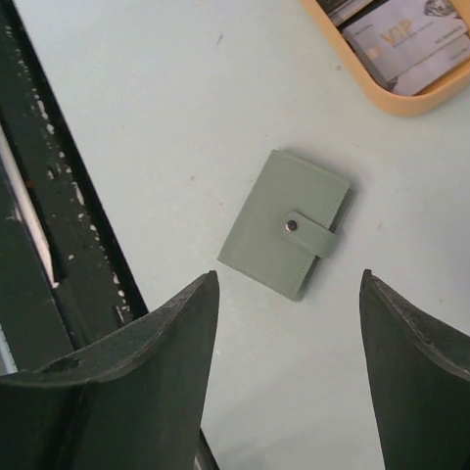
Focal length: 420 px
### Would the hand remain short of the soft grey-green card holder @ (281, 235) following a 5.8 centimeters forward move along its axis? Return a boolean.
True

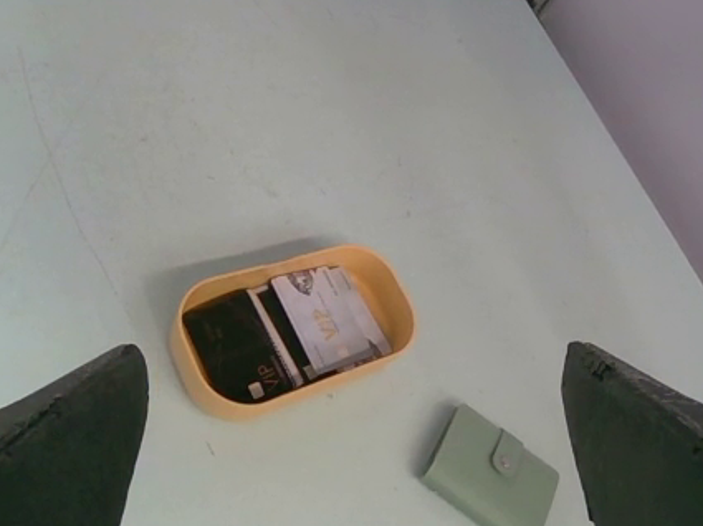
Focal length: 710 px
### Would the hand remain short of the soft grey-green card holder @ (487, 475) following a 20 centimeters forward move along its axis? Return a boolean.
False

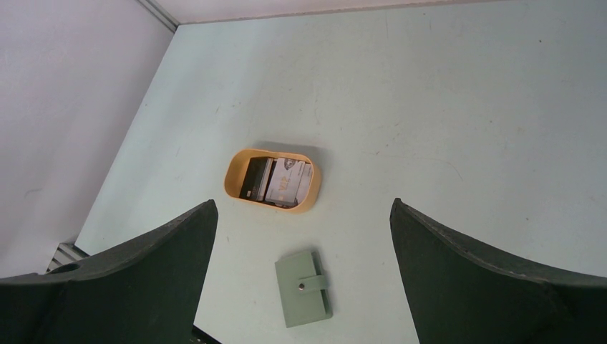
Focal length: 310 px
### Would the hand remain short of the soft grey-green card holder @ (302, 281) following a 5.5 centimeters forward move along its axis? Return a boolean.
True

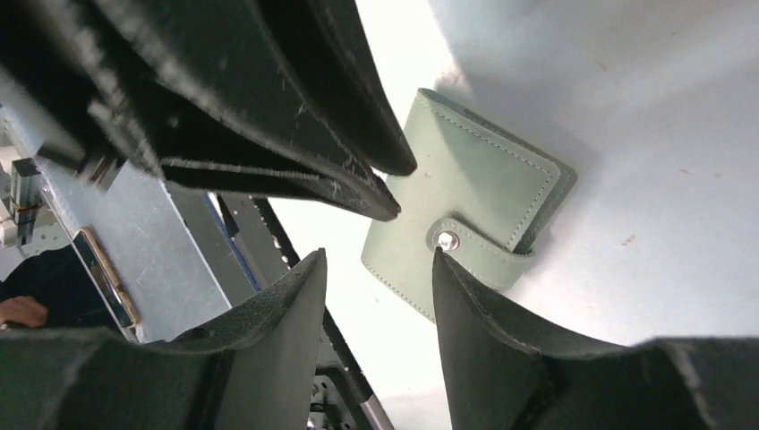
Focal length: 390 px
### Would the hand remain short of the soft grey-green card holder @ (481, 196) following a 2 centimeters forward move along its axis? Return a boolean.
True

